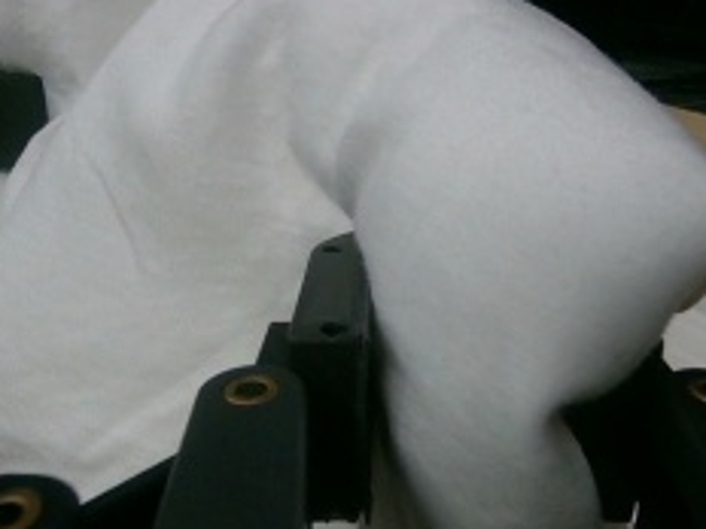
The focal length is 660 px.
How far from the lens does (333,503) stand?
81 millimetres

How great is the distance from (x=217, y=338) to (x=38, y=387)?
3.5 centimetres

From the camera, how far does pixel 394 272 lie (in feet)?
0.276

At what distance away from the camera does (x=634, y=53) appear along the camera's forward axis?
1.635 meters

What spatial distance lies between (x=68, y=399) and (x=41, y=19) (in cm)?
9.3

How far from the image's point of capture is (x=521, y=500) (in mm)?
75

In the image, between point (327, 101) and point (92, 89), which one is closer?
point (327, 101)

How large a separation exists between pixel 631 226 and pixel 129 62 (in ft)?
0.348

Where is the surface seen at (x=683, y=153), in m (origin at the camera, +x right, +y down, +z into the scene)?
(0.035, -0.012, 0.069)

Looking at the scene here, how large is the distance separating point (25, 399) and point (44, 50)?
86mm

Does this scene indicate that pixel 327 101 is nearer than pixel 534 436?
No

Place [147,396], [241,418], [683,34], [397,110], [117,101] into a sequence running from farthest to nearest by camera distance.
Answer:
[683,34] > [117,101] > [147,396] > [397,110] > [241,418]

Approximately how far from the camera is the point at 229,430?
0.064 metres

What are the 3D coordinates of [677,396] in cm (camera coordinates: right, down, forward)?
(3.5, 1.4, 7.0)

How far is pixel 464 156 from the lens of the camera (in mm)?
77

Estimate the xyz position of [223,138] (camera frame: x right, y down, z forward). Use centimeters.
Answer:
(-2.2, -2.2, 11.6)

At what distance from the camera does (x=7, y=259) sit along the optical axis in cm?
13.7

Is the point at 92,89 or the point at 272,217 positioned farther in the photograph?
the point at 92,89

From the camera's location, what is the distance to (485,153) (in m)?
0.075

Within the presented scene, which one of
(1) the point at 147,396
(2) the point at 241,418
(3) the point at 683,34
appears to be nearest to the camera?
(2) the point at 241,418

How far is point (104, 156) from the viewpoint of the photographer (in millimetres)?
134

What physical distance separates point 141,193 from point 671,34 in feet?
5.587
